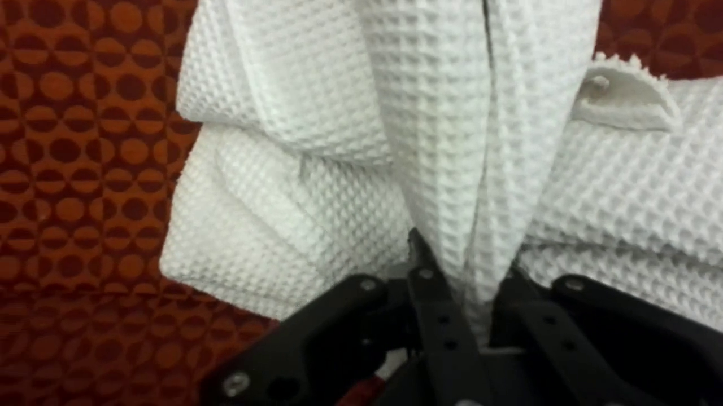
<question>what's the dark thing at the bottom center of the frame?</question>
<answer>It's the black gripper, with screws visible on its fingers.</answer>
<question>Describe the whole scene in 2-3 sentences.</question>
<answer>A close-up wrist view shows black gripper fingers at the bottom holding a bunched part of a white waffle-weave cloth. The rest of the cloth lies in folds on a reddish-brown surface with a repeating circle pattern. The image is a bit blurry.</answer>
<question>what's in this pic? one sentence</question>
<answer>A black gripper is pinching a white waffle-textured cloth above a red-brown surface patterned with circles.</answer>
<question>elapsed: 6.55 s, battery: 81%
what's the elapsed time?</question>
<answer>6.55 s</answer>
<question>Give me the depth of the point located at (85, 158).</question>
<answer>About 7.7 inches</answer>
